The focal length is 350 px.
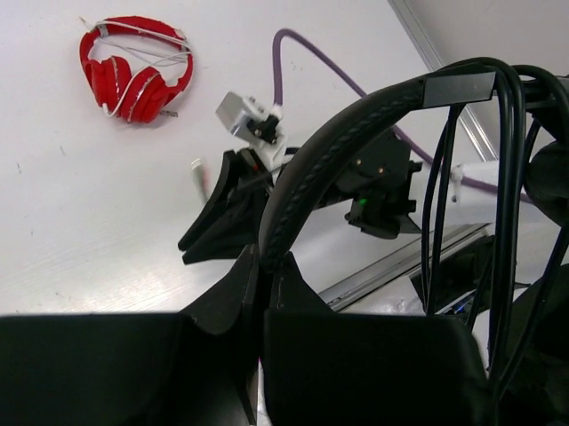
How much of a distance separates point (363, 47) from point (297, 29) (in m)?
0.144

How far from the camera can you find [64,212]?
1.707ft

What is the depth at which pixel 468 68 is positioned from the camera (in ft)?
0.348

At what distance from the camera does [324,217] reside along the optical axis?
618mm

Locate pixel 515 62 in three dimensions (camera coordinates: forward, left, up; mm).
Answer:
(688, -459, 306)

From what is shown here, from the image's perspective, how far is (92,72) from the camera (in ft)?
1.709

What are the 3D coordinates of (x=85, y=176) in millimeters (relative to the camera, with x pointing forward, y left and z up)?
(540, 310, 62)

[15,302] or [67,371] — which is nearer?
[67,371]

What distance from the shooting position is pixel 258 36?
0.676 m

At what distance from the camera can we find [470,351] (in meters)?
0.032

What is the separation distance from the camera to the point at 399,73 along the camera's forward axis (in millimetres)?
738

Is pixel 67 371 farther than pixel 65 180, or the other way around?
pixel 65 180

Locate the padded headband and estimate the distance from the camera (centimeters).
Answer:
(356, 124), 10.6 centimeters

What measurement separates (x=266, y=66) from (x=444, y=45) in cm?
44.7

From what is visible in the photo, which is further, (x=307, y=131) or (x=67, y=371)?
(x=307, y=131)

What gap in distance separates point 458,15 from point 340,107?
35.9 centimetres

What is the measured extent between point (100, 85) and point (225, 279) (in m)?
0.524

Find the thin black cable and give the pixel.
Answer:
[508,177]

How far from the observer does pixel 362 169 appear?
300mm
